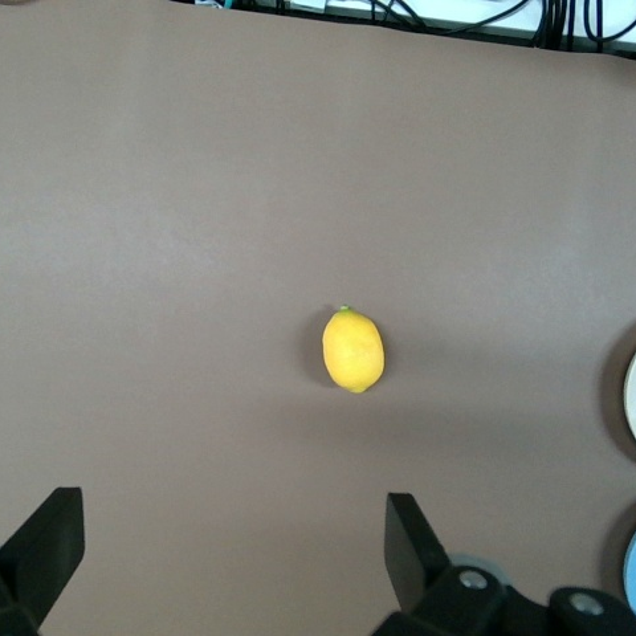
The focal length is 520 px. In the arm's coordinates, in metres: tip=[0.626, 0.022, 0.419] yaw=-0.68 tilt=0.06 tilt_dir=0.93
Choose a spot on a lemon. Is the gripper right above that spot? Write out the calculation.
Lemon: at (353, 351)
Where the gripper would land: (261, 369)
Error right in the image ≈ 0.097 m
Error up in the image ≈ 0.022 m
Image right, in the arm's axes = (cos(yaw), sin(yaw)) = (cos(-0.68), sin(-0.68)) = (0.778, -0.629)
Image up, in the arm's axes = (-sin(yaw), cos(yaw)) = (0.629, 0.778)
Move = error right × image right + error up × image up = 0.097 × (0.778, -0.629) + 0.022 × (0.629, 0.778) = (0.089, -0.044) m
Goal = tip + move = (0.626, 0.022) + (0.089, -0.044) = (0.715, -0.022) m
Distance to move = √(0.089² + (-0.044)²) = 0.099 m
Lined up (within 0.02 m)? 0.099 ≥ 0.02, so no
